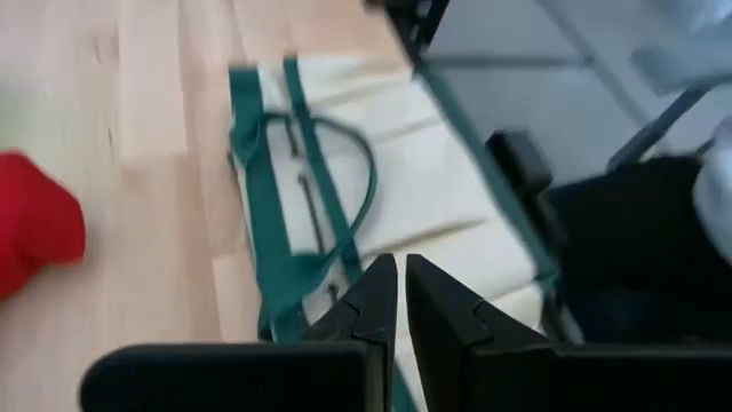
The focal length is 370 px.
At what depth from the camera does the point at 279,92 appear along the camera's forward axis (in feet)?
0.791

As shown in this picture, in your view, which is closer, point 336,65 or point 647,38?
point 336,65

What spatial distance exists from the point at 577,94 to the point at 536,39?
417 mm

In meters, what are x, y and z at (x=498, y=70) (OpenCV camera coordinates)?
(0.642, -0.694, 1.837)

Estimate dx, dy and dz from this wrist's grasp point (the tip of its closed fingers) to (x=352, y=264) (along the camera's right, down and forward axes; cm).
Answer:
(-1.8, 0.9, 7.8)

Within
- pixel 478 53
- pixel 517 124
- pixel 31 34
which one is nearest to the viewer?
pixel 31 34

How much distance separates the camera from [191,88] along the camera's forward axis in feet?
0.895

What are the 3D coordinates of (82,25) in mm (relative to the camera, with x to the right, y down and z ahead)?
(-217, -139, 277)

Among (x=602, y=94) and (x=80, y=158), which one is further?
(x=602, y=94)

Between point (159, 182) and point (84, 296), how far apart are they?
2.99 inches

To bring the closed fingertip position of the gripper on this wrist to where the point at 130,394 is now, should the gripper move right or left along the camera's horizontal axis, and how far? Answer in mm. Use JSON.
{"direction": "left", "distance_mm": 34}

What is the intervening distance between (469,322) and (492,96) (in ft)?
6.026

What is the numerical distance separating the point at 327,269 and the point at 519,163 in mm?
148

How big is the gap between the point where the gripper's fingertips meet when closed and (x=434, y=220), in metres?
0.093

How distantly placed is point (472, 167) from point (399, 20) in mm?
237

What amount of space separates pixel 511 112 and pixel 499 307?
1.710m

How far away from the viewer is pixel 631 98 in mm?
2011

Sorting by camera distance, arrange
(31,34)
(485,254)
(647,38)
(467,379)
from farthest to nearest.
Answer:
(647,38) → (31,34) → (485,254) → (467,379)

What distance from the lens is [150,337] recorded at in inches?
7.50

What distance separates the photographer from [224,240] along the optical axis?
21.8cm

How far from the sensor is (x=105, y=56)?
26.9 centimetres

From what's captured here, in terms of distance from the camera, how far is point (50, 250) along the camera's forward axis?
180 mm

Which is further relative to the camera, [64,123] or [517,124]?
[517,124]

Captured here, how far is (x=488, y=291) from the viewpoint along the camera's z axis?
0.183 m

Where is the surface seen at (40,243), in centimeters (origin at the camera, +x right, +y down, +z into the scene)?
(-15.8, 1.6, 17.6)

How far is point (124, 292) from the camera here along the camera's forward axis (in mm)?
198

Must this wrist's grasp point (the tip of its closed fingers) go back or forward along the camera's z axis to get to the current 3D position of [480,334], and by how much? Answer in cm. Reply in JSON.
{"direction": "back", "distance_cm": 4.8}
